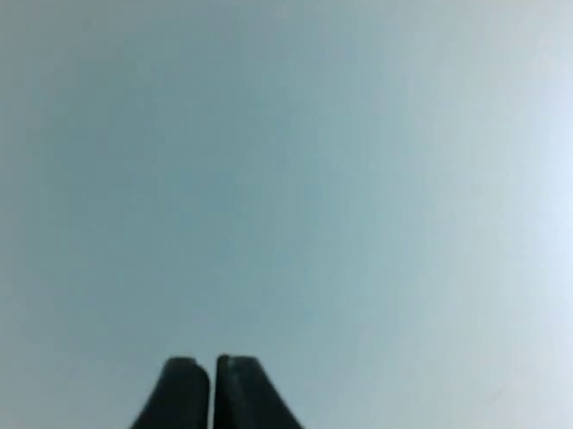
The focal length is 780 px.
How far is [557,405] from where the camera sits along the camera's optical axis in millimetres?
335

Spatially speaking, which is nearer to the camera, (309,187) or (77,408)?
(77,408)

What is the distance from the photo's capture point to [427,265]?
0.328 metres

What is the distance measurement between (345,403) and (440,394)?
3.9 cm

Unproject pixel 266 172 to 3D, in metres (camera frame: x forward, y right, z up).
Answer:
(0.316, -0.008, 0.017)

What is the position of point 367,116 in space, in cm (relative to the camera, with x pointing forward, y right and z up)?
(33.0, 3.3, 4.1)

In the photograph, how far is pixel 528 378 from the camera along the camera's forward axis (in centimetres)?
33.3

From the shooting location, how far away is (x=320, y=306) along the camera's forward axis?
31.5 centimetres

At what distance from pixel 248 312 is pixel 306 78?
99mm

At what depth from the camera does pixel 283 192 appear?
317 mm

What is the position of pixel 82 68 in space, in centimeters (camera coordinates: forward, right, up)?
(30.3, -8.0, 5.8)

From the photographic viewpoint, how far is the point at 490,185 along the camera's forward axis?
33.9 centimetres

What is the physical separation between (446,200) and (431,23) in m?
0.076

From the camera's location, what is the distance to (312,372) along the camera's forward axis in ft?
1.020

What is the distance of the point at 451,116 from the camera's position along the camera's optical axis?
33.9 centimetres

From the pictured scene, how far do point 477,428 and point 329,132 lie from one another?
0.133 metres

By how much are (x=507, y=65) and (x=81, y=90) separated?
0.180 metres

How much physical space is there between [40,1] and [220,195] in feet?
0.346

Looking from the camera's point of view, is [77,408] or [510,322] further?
[510,322]

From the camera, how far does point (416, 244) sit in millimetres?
328
